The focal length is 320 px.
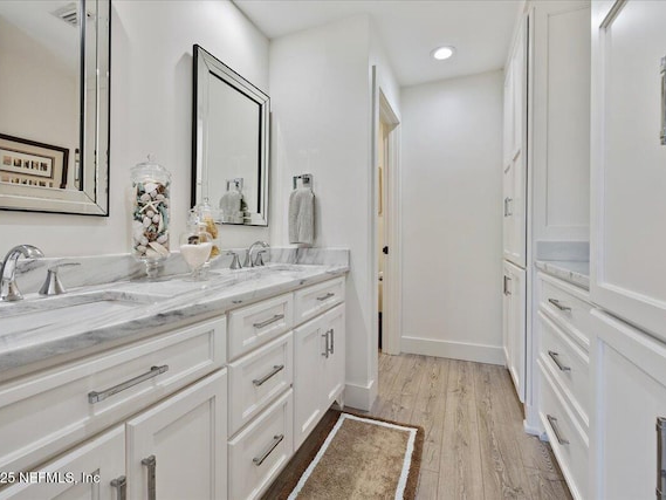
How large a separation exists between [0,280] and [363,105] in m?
1.79

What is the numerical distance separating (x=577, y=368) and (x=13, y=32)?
2.13m

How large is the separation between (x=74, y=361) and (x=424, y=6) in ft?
7.71

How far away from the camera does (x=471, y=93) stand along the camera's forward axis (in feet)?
8.80

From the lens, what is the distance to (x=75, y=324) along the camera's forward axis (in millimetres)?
661

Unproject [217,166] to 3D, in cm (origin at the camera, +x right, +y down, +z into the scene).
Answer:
(-63, -46, 176)

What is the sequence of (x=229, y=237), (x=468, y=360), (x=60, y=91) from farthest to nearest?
(x=468, y=360)
(x=229, y=237)
(x=60, y=91)

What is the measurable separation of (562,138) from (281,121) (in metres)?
1.67

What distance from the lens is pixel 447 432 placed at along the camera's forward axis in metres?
1.70

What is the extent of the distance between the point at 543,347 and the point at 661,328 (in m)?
1.13

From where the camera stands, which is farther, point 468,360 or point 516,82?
point 468,360

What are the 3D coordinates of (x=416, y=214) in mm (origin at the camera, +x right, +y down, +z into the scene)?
(777, -326, 2902)

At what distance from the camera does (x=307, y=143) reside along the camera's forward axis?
6.86ft

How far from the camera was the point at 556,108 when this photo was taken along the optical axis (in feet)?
5.25

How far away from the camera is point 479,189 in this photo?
8.78 ft

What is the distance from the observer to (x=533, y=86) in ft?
5.39

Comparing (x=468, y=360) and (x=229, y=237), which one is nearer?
(x=229, y=237)

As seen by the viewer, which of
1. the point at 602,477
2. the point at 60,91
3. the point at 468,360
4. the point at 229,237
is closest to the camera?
the point at 602,477

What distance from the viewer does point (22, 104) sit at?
3.35ft

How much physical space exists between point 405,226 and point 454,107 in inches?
44.3

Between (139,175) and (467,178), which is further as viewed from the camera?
(467,178)

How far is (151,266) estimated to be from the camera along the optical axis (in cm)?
133

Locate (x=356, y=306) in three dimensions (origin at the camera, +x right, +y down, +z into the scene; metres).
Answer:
(0.15, 0.35, 1.99)
